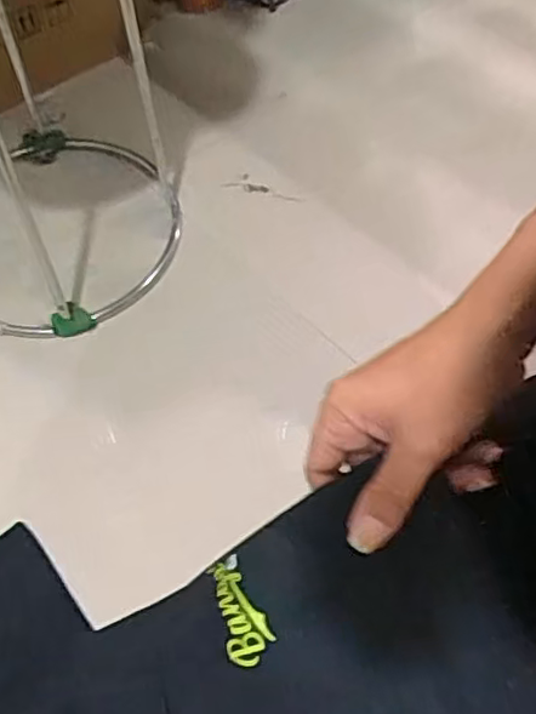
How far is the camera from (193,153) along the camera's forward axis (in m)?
1.083

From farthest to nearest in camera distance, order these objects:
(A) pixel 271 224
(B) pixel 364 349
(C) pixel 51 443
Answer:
(A) pixel 271 224
(B) pixel 364 349
(C) pixel 51 443

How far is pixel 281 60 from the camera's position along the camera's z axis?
1.271 metres

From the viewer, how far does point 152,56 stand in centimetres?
116.5

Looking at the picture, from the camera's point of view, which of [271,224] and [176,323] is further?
[271,224]

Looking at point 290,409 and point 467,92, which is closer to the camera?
point 290,409

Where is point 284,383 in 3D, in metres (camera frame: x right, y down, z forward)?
(0.017, 0.034, 0.888)

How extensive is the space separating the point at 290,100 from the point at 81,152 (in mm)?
352

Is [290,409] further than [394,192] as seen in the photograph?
No

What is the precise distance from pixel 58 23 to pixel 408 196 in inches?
23.66

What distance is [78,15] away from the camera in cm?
115.3

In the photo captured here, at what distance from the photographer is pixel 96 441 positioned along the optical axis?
830 millimetres

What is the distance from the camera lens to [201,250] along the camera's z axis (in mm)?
991

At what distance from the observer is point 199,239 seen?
3.287ft

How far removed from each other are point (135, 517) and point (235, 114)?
68.0 cm

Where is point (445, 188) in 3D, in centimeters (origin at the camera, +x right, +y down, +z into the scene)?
(24.4, -23.3, 106.8)

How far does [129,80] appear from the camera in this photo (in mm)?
1236

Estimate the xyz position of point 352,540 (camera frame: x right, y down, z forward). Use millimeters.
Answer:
(44, 98, 389)

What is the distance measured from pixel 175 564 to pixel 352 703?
361 millimetres

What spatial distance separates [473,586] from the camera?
0.395 meters

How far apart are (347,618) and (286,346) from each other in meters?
0.538

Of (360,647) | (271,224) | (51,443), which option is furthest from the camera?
(271,224)

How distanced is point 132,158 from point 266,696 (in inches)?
34.51
